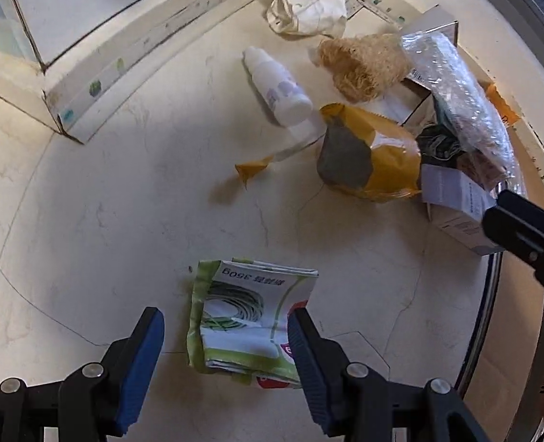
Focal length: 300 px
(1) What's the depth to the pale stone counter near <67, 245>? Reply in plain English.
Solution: Somewhere near 13.0 cm.
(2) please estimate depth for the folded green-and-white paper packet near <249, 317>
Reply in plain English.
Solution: Estimated at 13.0 cm.
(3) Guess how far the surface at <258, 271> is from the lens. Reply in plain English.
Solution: Estimated at 12.5 cm.
